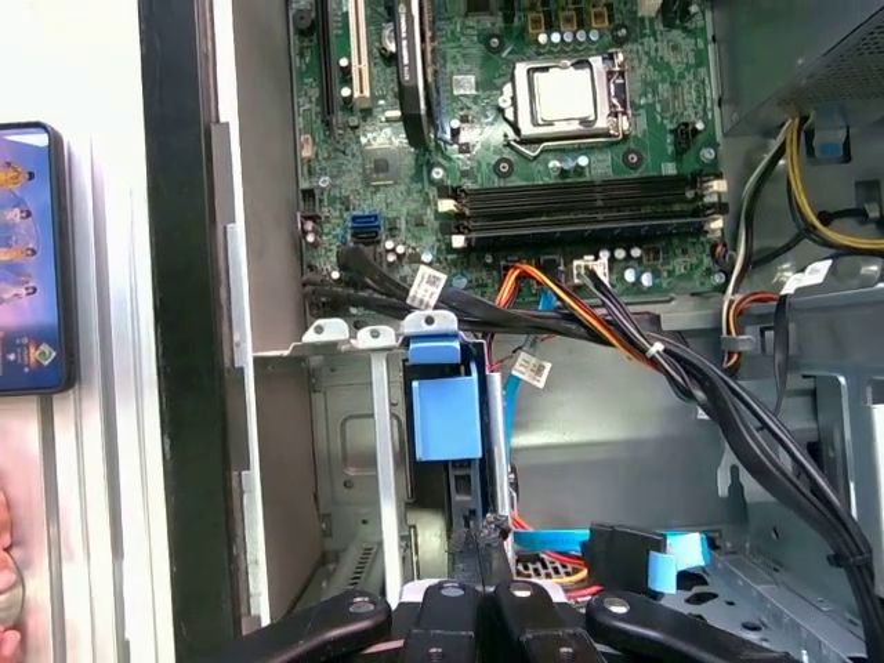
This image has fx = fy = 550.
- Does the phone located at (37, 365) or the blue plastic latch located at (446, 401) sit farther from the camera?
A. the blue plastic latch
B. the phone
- B.
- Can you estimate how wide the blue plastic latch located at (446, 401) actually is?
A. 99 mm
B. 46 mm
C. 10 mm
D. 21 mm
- D.
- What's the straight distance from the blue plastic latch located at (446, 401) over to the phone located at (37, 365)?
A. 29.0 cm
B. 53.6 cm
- A.
